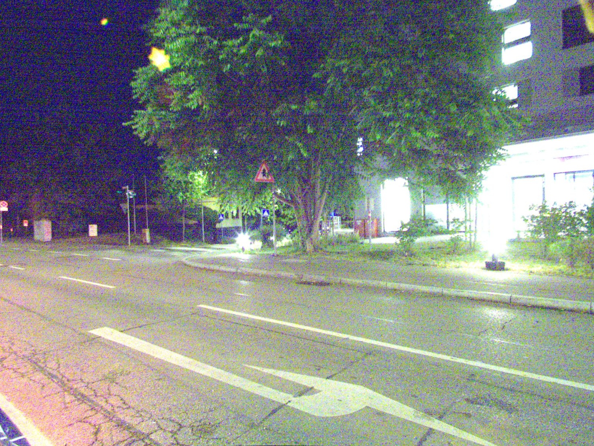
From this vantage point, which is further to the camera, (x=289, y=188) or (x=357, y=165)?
(x=289, y=188)

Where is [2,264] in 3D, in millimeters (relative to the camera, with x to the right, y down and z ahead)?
(-11042, 1516, 13418)

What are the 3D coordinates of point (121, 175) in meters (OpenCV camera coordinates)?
(-15.13, -3.92, 31.22)

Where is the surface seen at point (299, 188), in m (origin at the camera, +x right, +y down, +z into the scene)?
(0.10, -1.20, 13.27)

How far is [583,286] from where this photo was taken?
267 inches

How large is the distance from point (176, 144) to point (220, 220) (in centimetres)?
2749

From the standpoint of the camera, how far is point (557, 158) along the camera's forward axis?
17.8 metres

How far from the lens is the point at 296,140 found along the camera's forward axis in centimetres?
945

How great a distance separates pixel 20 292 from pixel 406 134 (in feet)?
29.9

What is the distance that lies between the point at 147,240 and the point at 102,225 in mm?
14832

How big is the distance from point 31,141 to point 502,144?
3284 centimetres

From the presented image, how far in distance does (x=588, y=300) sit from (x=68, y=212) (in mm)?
31917

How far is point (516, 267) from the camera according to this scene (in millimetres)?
8791

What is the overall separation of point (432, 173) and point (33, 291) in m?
10.5

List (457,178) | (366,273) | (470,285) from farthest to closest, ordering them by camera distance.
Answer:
1. (457,178)
2. (366,273)
3. (470,285)

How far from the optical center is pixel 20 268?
40.4 ft

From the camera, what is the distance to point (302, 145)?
30.5 ft

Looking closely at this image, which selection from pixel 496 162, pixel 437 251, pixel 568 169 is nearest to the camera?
pixel 496 162

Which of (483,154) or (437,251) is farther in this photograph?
(437,251)

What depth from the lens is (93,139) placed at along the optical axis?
2869 cm

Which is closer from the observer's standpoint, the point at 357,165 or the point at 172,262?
the point at 357,165

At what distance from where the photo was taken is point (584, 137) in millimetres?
15524

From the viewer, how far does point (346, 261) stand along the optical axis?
10.9m
